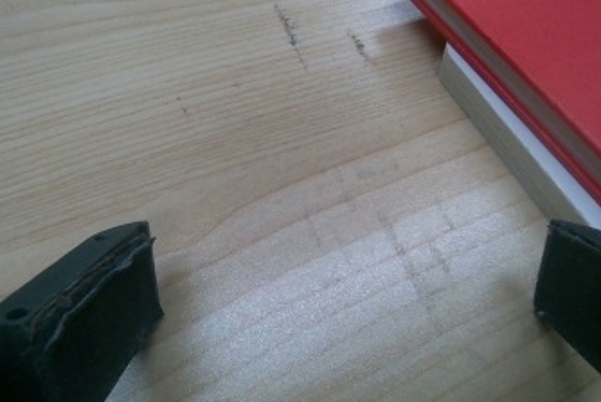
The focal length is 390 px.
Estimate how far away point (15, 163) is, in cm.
11.6
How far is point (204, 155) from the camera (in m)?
0.116
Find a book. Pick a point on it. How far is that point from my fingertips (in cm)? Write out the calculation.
Where the fingertips would meet: at (337, 238), depth: about 11.4 cm
Book: at (565, 202), depth: about 9.8 cm
Forward = object depth - fingertip depth = 9.8 - 11.4 = -1.6 cm
Right of the fingertips: about 5.6 cm
Down from the fingertips: about -1.0 cm
Distance = sqrt(forward^2 + right^2 + down^2) = sqrt((-1.6)^2 + 5.6^2 + (-1.0)^2) = 5.9 cm
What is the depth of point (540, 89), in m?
0.099
